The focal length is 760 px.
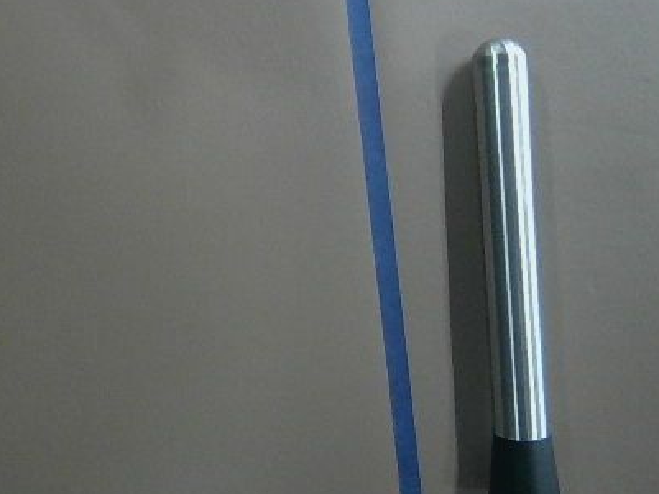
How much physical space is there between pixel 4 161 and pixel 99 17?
0.076m

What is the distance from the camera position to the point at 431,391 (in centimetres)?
35.9

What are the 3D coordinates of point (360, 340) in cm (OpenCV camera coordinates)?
(1.4, 4.2, 35.3)

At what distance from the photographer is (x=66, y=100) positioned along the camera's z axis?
32.9cm

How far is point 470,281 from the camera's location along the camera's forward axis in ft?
1.157

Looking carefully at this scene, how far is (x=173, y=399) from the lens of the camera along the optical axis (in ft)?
1.151

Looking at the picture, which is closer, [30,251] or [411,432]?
[30,251]

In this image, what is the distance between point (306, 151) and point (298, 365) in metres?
0.097

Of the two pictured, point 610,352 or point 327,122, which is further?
point 610,352

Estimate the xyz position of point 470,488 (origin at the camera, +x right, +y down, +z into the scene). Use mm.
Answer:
(65, 112, 366)

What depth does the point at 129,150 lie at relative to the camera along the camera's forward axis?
0.334 metres

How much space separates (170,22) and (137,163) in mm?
64

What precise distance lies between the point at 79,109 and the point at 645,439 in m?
0.300

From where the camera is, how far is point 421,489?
36.5 cm

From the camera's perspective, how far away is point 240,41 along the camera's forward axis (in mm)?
331

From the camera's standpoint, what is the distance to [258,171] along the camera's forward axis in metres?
0.339

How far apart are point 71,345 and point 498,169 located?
0.674ft

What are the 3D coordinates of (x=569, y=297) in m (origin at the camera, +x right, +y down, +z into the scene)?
(0.110, 0.023, 0.357)

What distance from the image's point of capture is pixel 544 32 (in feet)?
1.113

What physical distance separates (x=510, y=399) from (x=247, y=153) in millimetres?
160
